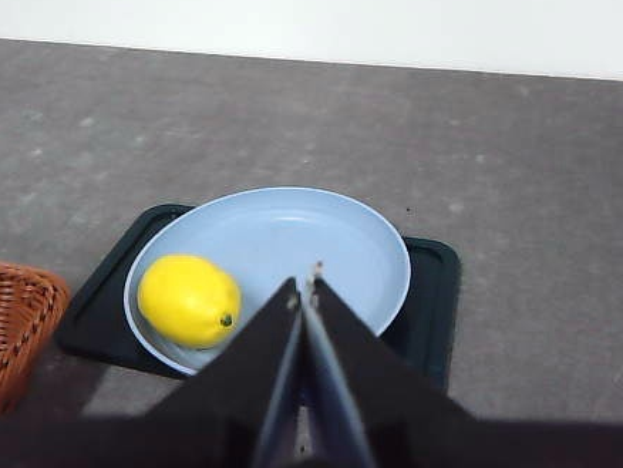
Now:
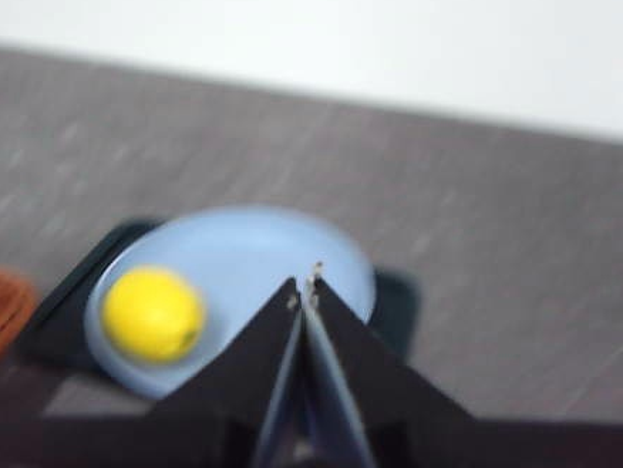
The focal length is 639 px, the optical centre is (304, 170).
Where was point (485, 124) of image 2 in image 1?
[512, 79]
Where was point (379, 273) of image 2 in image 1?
[412, 244]
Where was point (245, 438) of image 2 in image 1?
on the gripper
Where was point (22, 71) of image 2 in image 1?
[34, 66]
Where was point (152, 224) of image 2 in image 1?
[179, 208]
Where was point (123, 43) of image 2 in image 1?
[133, 28]
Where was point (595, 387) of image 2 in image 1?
out of view
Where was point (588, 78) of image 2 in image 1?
[617, 22]
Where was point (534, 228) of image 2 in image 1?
[573, 182]
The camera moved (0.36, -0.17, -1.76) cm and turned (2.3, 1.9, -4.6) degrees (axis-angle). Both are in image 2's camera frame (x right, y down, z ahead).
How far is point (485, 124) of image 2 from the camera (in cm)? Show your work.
Match in image 1: (512, 79)
Lens distortion: small
Without the rotation = (512, 79) rotated by (-2.3, -1.9, 4.6) degrees = (493, 122)
Parallax in x = 493 - 485 = 8 px, too small to triangulate
Depth by eye ≈ 77.5 cm
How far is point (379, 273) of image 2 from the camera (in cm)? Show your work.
Match in image 1: (412, 244)
Lens distortion: small
Without the rotation = (412, 244) rotated by (-2.3, -1.9, 4.6) degrees = (384, 277)
Parallax in x = 384 - 379 = 5 px, too small to triangulate
Depth by eye ≈ 52.1 cm
